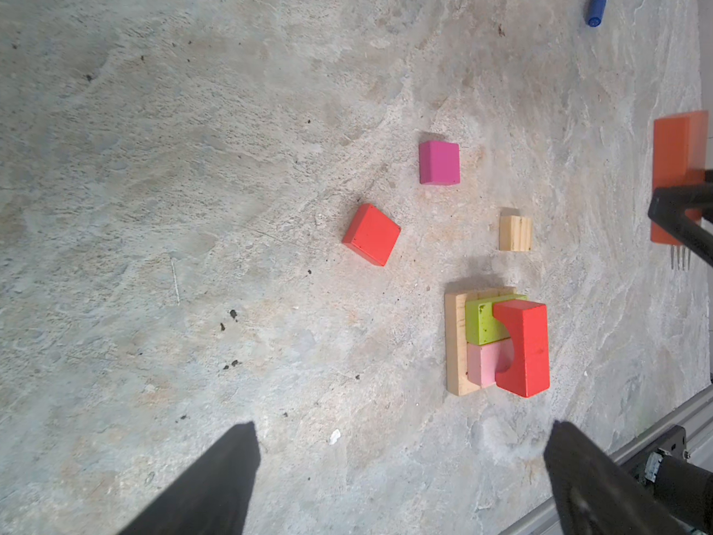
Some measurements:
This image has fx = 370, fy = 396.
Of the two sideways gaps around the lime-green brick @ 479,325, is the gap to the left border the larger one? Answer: yes
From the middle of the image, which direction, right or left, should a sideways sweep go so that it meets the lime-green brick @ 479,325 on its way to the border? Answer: right
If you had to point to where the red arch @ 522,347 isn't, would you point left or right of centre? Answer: left
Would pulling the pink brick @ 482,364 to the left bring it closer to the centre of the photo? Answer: yes
